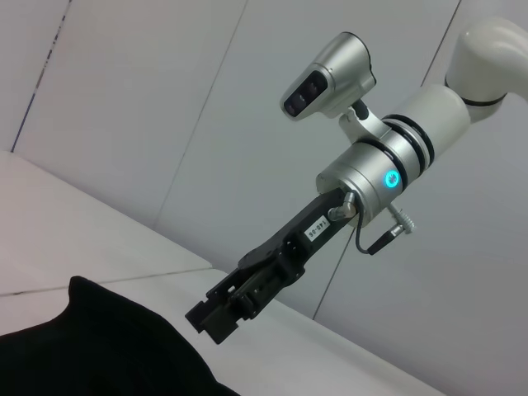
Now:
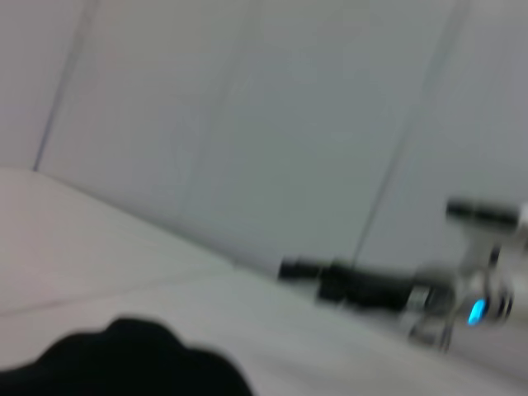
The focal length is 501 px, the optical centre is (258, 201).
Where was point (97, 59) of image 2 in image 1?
[86, 43]
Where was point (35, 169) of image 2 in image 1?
[11, 151]
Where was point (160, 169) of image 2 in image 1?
[143, 160]
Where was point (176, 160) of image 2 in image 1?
[161, 152]
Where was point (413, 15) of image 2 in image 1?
[413, 22]
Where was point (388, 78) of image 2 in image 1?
[383, 85]
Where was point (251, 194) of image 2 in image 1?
[235, 192]
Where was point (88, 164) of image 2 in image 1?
[68, 150]
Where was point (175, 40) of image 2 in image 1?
[168, 29]
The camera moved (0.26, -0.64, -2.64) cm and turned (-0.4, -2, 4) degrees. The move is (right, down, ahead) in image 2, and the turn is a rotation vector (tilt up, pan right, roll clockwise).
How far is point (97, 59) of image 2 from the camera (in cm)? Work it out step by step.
Same point in image 1: (86, 43)
Lens distortion: small
Without the rotation = (86, 43) rotated by (0.4, 2, -4) degrees = (94, 53)
Disparity in y = 53 - 59 = -6 px, too small to triangulate
Depth: about 108.2 cm
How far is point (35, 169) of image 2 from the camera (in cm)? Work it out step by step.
Same point in image 1: (11, 151)
Lens distortion: small
Without the rotation = (11, 151) rotated by (0.4, 2, -4) degrees = (29, 165)
Disparity in x = 29 - 35 = -6 px, too small to triangulate
Depth: about 112.3 cm
